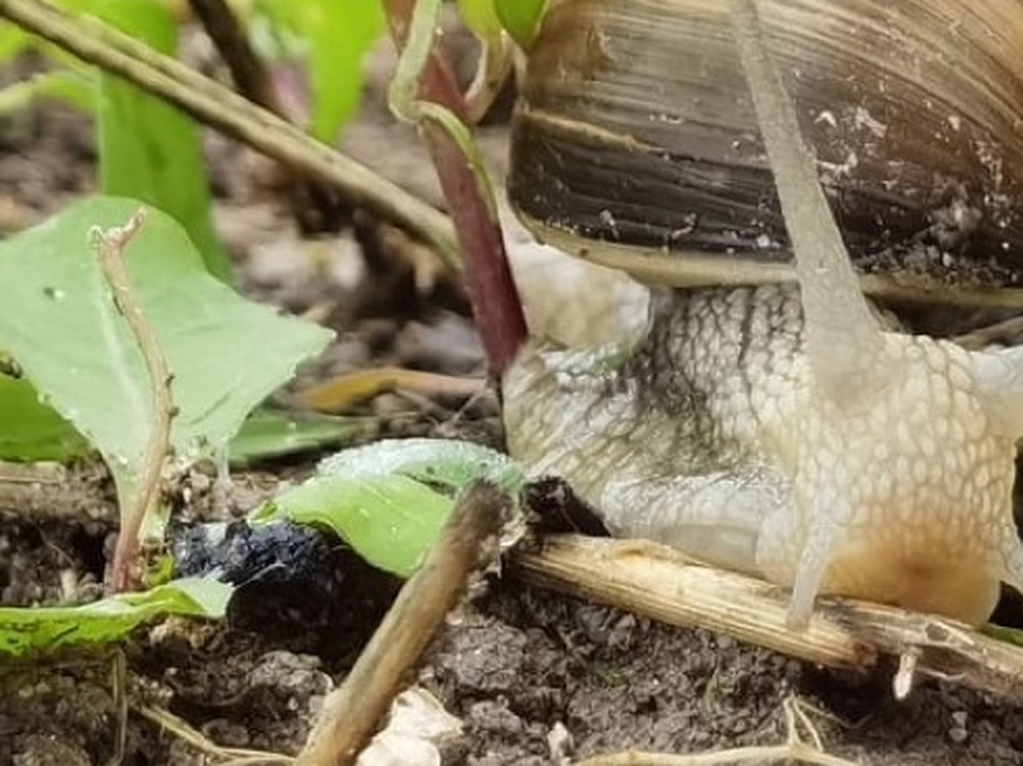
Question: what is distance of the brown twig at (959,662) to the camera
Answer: 15.2 centimetres

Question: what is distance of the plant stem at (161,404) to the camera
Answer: 15.5 centimetres

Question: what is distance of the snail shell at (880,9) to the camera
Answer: 17.6 centimetres

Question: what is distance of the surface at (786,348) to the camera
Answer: 17.9 centimetres

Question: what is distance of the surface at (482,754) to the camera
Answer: 14.7 centimetres

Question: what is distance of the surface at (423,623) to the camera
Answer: 15.0 centimetres

